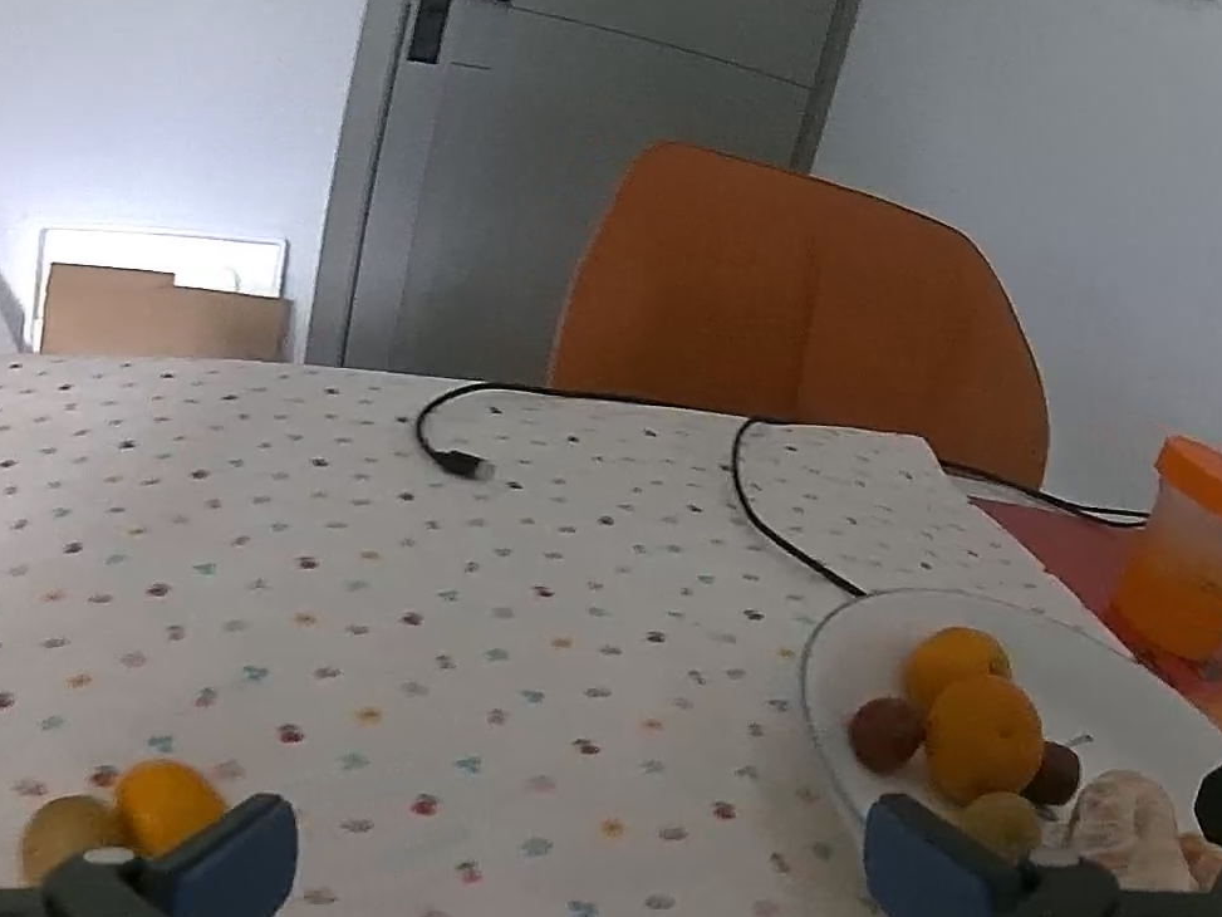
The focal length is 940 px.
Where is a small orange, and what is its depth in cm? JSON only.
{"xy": [982, 739], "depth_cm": 27.6}
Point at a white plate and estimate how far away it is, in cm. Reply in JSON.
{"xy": [1086, 687], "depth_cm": 34.1}
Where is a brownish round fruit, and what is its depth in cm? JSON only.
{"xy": [884, 732], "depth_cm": 29.2}
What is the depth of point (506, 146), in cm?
151.1
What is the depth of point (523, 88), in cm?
146.1
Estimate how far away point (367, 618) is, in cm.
31.1
